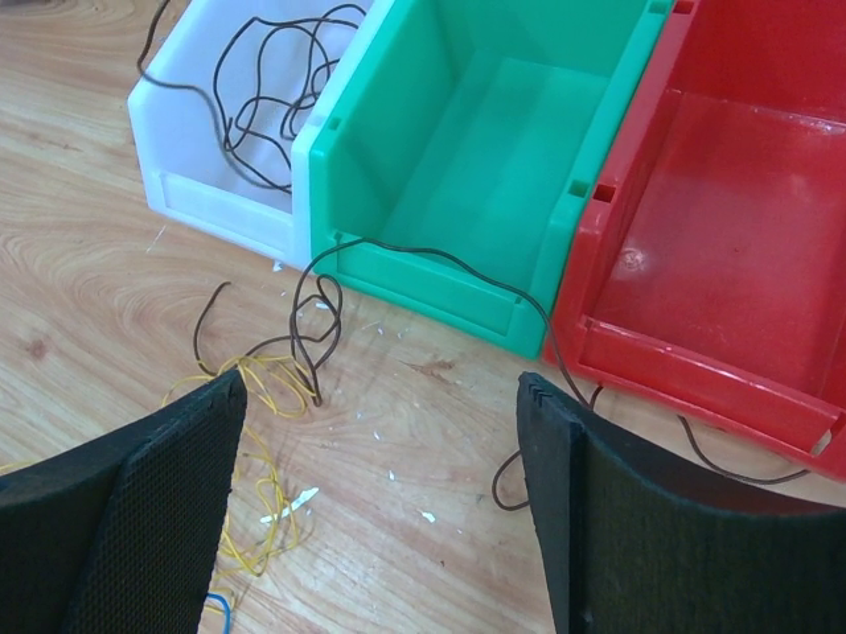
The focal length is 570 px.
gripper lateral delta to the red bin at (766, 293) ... Right 0.169m
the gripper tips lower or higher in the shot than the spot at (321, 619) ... Higher
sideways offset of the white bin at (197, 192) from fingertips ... Left 0.108m
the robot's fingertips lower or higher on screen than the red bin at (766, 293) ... Lower
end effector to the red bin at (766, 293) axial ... 0.091m
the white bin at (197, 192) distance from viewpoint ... 0.311m
